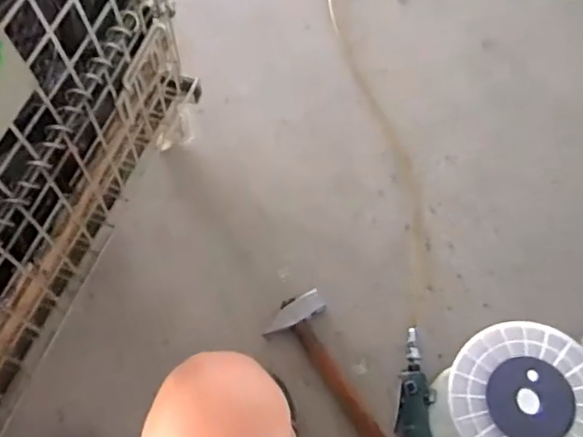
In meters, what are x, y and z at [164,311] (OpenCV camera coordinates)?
(-0.217, 0.159, 0.964)

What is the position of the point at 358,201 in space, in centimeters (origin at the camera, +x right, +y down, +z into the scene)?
(12.1, -2.9, 104.3)

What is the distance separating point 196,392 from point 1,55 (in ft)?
1.15

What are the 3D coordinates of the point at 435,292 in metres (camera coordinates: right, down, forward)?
(0.240, 0.123, 0.945)

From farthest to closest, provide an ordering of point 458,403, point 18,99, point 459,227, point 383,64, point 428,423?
point 383,64 → point 459,227 → point 428,423 → point 458,403 → point 18,99

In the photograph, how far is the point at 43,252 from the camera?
28.28 inches

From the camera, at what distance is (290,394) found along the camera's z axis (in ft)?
2.88

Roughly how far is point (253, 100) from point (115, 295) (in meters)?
0.47

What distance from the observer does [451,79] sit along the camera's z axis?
1.16m

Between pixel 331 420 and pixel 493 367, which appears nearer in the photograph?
pixel 493 367

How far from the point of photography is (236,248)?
998 millimetres

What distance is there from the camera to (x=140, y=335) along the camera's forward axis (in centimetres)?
94.3

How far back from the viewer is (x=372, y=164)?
1068 mm

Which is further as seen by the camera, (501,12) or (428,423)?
(501,12)

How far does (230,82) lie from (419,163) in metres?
0.41

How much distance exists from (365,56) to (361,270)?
1.493 feet

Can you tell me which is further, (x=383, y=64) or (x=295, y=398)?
(x=383, y=64)

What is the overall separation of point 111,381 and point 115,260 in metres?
0.21

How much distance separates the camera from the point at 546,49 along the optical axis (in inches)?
43.21

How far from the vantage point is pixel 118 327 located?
94.3 centimetres

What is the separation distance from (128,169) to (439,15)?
2.190 feet

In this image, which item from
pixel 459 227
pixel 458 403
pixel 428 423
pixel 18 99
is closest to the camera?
pixel 18 99

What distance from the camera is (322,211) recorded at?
1039 millimetres
